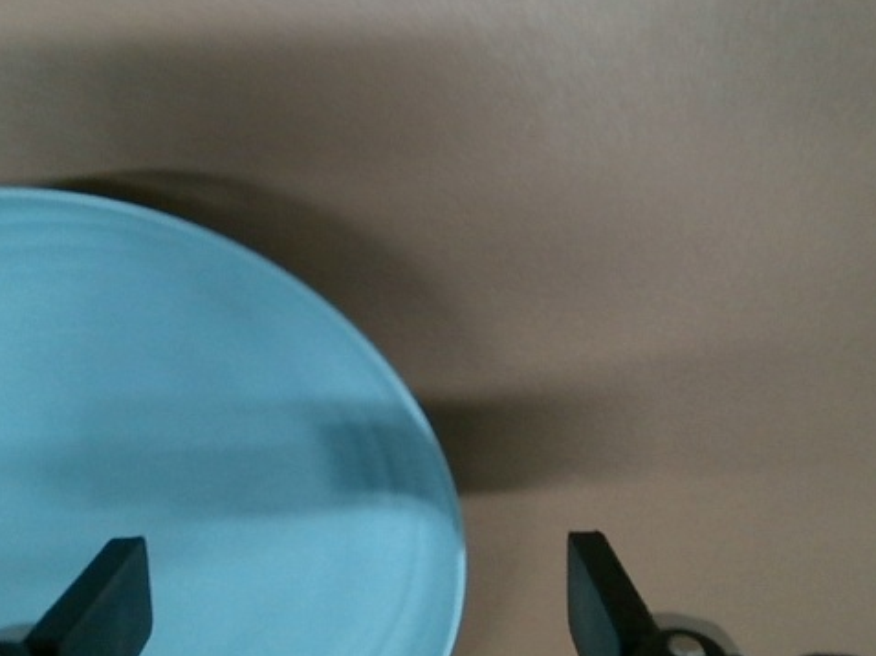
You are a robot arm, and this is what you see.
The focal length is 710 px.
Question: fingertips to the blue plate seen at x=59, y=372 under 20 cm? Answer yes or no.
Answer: Yes

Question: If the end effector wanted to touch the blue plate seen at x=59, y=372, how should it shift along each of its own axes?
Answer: Left: 8.2 cm, then up: 3.3 cm, then forward: 2.9 cm

